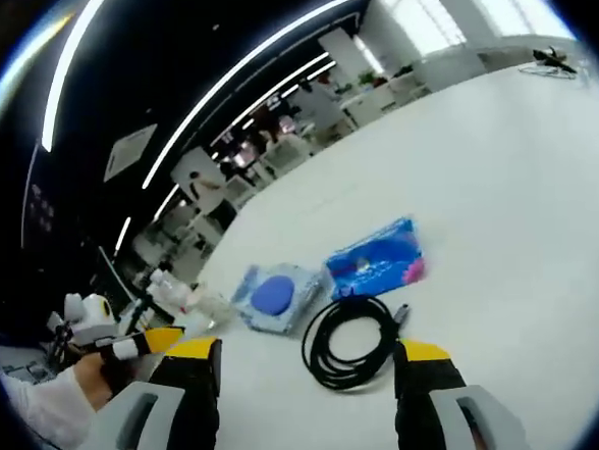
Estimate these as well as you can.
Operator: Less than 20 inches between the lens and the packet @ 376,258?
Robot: yes
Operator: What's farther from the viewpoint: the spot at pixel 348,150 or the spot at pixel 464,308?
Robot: The spot at pixel 348,150 is further away.
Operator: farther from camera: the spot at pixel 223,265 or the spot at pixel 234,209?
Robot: The more distant is the spot at pixel 234,209.
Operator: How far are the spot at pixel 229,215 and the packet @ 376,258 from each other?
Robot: It's about 132.0 inches.
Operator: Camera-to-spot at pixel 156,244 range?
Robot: It's about 178.0 inches away.
